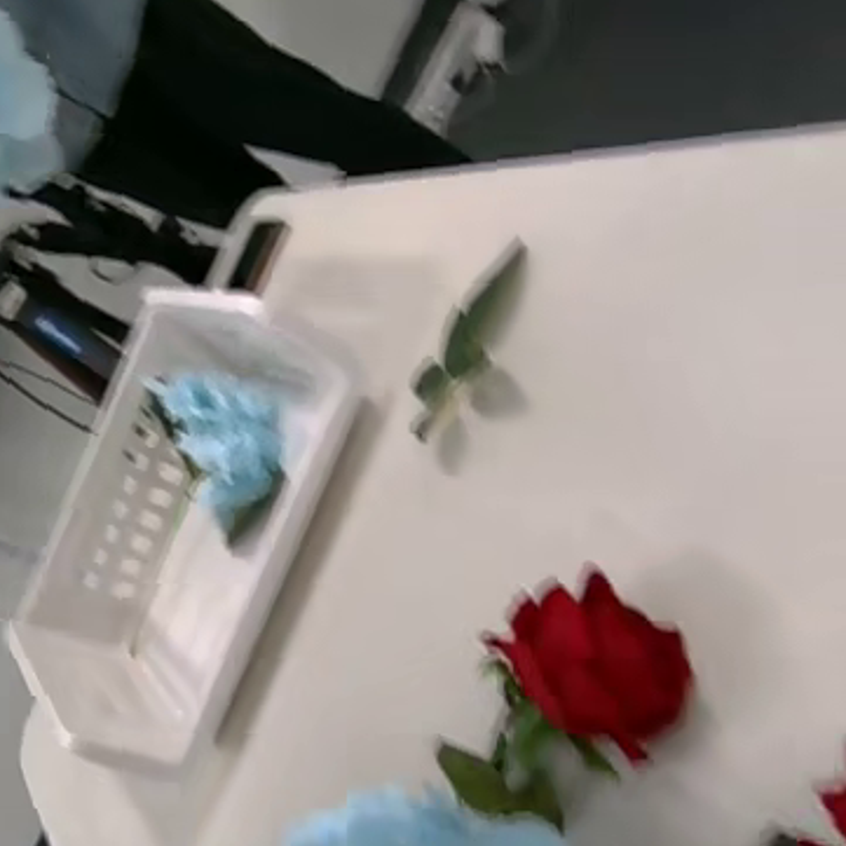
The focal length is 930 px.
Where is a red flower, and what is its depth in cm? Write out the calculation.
Pixel: (596, 662)
Edge pixels: (523, 601), (671, 724)
Size in pixels = sqrt((671 - 523)^2 + (724 - 601)^2) = 192 px
Real size: about 8.4 cm
Distance = focal length * real size / size in pixels = 930 * 8.4 / 192 = 40.7 cm
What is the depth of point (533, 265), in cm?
60.9
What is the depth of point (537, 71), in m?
1.989
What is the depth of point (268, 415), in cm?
80.2
